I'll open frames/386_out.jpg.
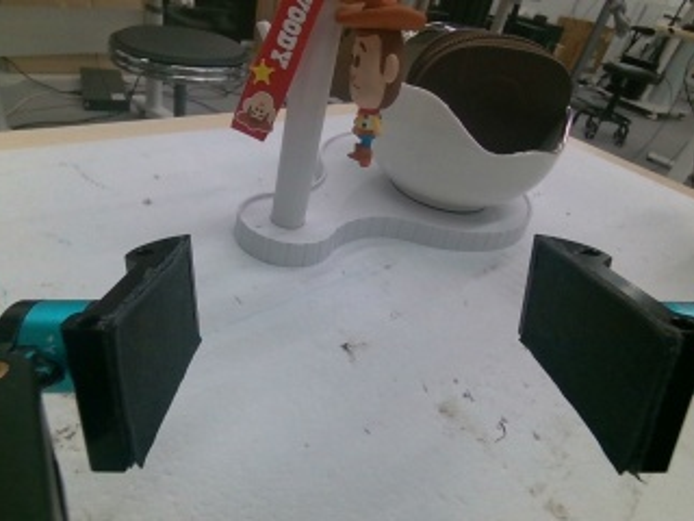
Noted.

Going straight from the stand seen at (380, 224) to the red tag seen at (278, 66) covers 132 mm.
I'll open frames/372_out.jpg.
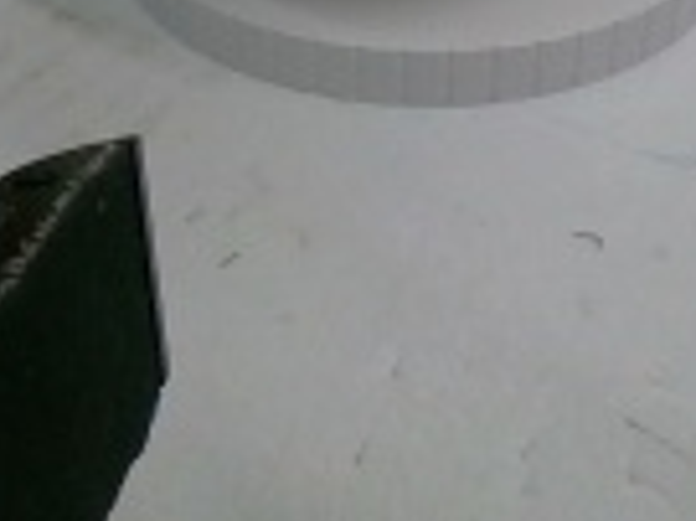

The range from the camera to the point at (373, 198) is 230 mm.
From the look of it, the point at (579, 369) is 198 mm from the camera.
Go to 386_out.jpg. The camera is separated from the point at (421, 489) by 168 mm.
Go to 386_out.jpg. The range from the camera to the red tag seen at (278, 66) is 192 mm.
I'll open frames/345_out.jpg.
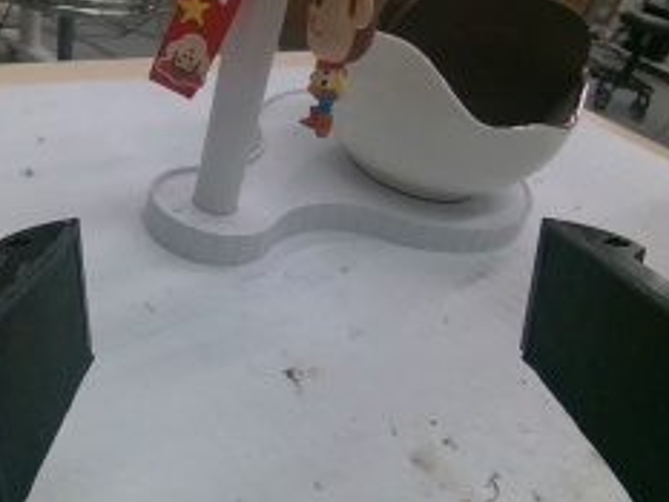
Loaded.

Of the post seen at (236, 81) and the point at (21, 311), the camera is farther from the post seen at (236, 81).
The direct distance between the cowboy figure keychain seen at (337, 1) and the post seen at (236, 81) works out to 53 mm.
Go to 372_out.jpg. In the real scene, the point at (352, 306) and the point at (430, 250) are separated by 20 mm, point to point.
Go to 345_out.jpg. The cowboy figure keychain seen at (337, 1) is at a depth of 201 mm.
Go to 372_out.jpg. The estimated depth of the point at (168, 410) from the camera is 196 mm.
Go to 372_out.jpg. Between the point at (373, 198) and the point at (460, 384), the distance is 50 mm.
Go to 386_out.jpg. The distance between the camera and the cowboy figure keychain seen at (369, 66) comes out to 199 mm.
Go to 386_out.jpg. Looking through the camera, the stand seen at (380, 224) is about 300 mm away.
